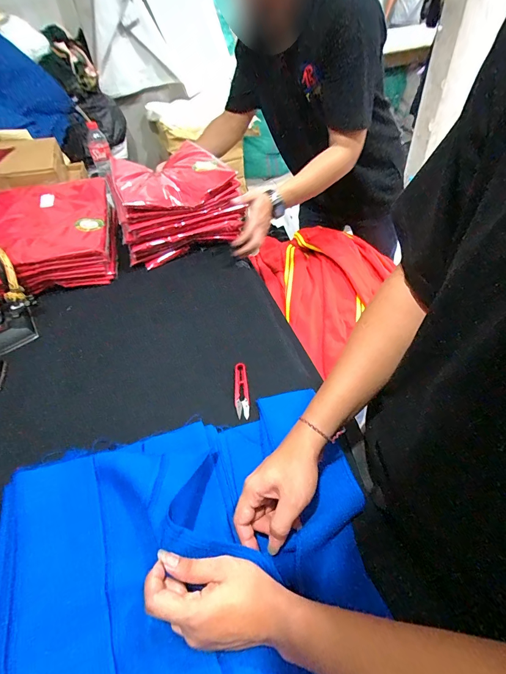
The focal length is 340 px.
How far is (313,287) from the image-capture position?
1.01 m

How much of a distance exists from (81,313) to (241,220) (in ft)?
1.47

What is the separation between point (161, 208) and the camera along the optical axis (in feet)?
2.56

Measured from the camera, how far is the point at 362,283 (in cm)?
102.9

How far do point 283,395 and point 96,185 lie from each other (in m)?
0.80

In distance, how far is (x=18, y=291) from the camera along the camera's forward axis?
2.298ft

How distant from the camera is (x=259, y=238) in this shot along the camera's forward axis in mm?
800

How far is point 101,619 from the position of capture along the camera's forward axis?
1.221ft

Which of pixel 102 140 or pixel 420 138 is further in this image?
pixel 420 138

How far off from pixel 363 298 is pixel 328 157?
391 mm

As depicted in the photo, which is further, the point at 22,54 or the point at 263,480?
the point at 22,54

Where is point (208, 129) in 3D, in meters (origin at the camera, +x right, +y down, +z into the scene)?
(-0.142, -0.658, 1.084)

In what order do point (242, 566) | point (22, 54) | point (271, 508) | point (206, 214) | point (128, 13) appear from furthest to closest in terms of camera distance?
1. point (22, 54)
2. point (128, 13)
3. point (206, 214)
4. point (271, 508)
5. point (242, 566)

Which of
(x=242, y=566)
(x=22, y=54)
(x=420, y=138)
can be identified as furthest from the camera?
(x=420, y=138)

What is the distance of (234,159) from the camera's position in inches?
58.53

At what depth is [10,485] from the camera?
452mm

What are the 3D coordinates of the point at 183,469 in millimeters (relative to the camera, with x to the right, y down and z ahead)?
(-97, 183, 473)

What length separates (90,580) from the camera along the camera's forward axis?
1.296 feet

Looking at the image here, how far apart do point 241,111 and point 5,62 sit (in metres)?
1.00

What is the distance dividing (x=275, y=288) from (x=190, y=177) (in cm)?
39.4

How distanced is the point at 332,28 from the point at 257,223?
1.519 ft

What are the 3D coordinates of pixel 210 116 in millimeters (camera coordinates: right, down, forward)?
(-244, -1269, 1963)

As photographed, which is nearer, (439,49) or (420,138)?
(439,49)
